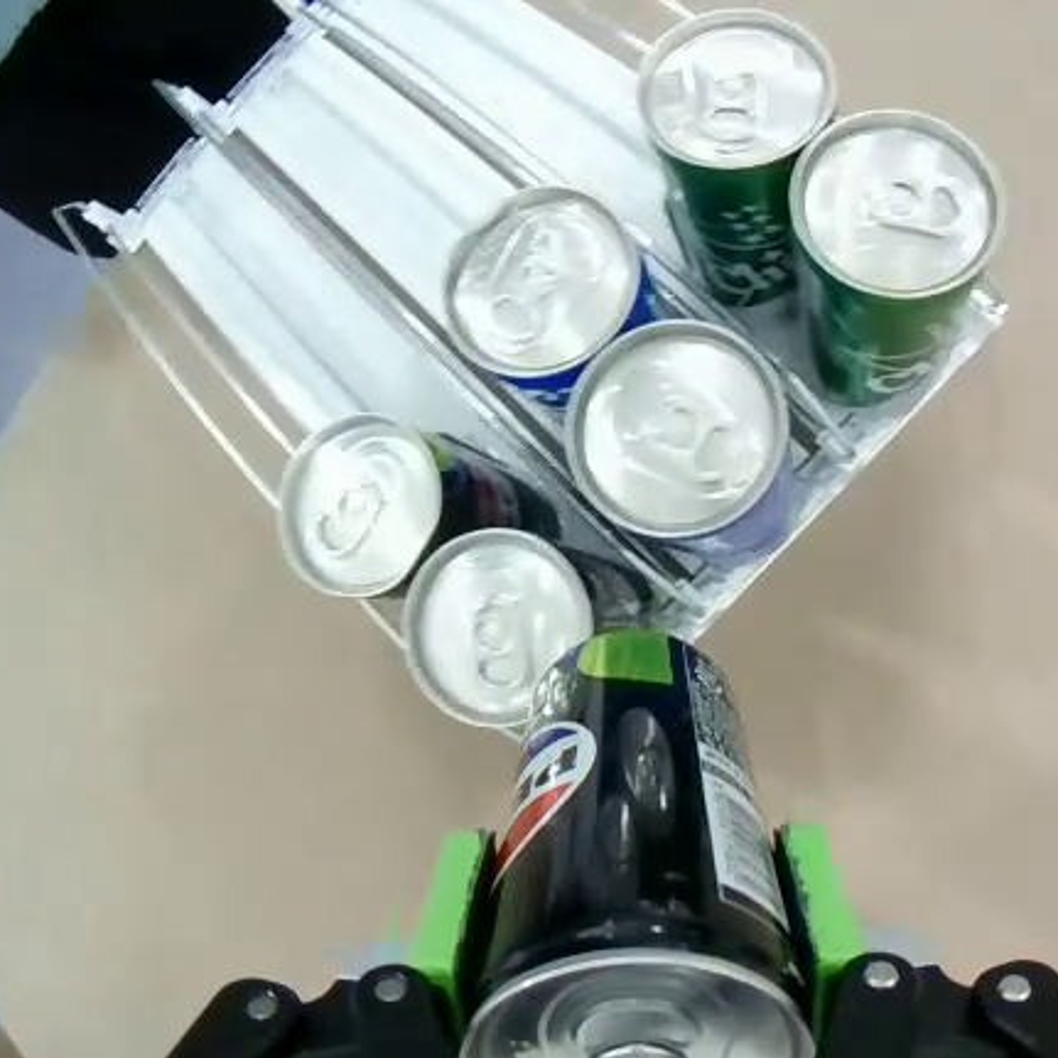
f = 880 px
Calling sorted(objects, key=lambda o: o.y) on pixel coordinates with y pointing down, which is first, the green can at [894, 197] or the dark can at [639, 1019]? the green can
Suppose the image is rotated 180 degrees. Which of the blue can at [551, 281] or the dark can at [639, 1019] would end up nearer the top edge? the dark can
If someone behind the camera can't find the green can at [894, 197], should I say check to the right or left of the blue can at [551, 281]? right
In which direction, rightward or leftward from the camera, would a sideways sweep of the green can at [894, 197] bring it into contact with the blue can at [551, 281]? leftward
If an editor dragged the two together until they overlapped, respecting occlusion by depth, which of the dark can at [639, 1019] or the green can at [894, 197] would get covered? the green can
